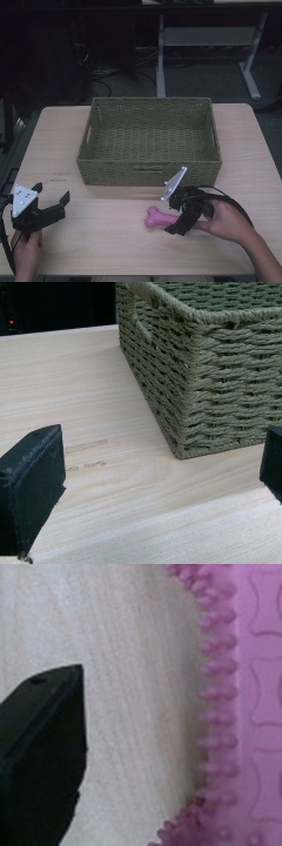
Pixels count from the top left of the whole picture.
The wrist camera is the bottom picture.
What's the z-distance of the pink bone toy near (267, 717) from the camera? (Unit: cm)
10.9 cm
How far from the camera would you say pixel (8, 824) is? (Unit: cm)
7.1 cm
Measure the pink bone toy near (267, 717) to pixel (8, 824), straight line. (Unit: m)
0.061 m
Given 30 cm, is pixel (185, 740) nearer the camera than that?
yes
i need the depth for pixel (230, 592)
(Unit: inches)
4.4 in
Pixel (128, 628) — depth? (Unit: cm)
14.5 cm
